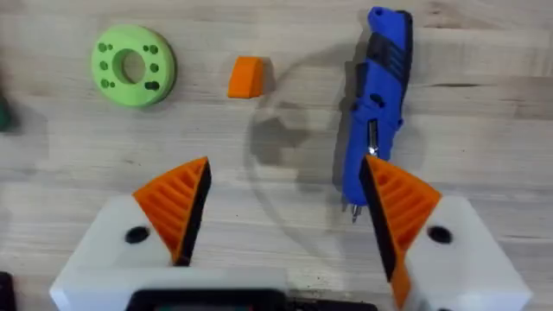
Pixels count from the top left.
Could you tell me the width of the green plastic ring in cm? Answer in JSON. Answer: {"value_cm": 9}
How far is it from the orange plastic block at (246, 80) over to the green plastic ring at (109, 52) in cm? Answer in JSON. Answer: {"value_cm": 17}
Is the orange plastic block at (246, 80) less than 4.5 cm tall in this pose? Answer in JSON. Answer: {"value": false}
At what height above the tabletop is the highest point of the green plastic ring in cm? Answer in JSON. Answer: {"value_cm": 2}
